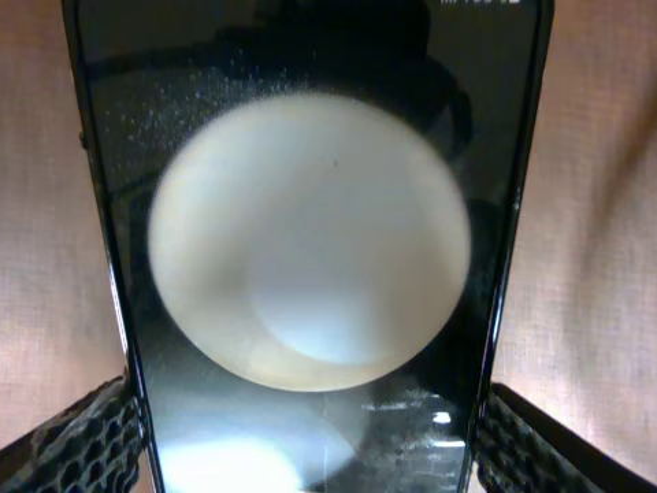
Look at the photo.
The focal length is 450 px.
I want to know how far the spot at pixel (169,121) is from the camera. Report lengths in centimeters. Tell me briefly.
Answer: The depth of the spot at pixel (169,121) is 7.0 centimeters.
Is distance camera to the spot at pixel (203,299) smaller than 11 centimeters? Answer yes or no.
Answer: yes
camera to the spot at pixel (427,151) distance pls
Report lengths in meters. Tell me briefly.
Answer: The spot at pixel (427,151) sits 0.075 meters from the camera.
